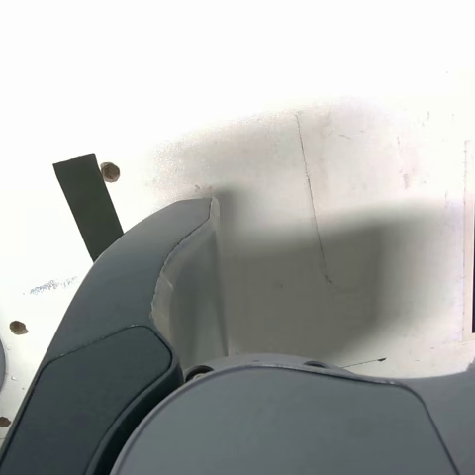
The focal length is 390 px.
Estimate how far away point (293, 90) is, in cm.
16.5
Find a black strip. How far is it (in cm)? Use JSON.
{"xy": [79, 175], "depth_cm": 17.5}
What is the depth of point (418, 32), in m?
0.159
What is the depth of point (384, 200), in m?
0.186
